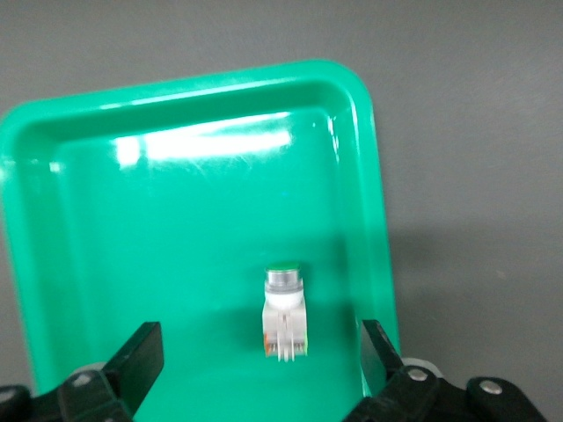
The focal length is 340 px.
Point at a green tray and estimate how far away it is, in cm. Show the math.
Pixel: (176, 202)
Edges: (14, 279), (386, 233)
Size in pixels = √((386 − 14)² + (279 − 233)²) = 375 px
Real size ≈ 26.7 cm
Depth = focal length × real size ÷ size in pixels = 340 × 26.7 ÷ 375 = 24.2 cm
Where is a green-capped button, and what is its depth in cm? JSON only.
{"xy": [285, 311], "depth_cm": 23.6}
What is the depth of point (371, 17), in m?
0.25
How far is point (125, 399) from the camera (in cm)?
11.6
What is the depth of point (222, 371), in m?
0.28
